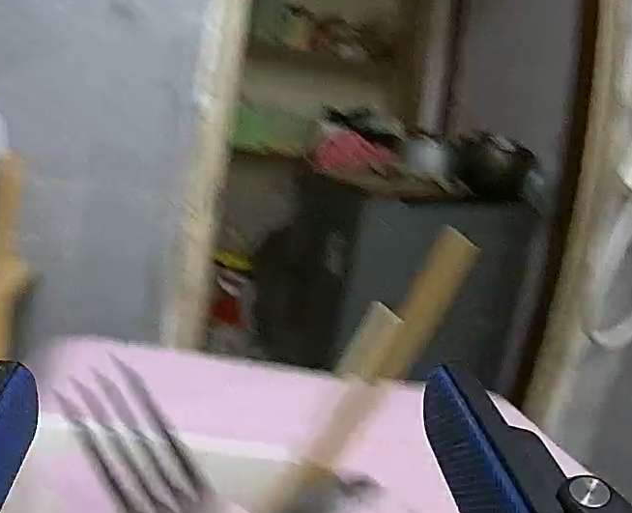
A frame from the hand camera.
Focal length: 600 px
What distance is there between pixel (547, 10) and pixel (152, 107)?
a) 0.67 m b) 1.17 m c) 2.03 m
b)
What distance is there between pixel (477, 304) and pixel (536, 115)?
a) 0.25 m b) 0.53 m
b)
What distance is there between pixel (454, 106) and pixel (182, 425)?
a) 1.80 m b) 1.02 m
a)
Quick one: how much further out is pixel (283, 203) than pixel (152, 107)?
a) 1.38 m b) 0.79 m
a)
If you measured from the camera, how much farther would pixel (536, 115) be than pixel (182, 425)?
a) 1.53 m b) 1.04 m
b)
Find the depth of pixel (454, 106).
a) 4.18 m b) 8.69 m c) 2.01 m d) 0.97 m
c)
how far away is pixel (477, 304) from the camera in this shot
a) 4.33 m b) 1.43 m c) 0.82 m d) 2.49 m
b)
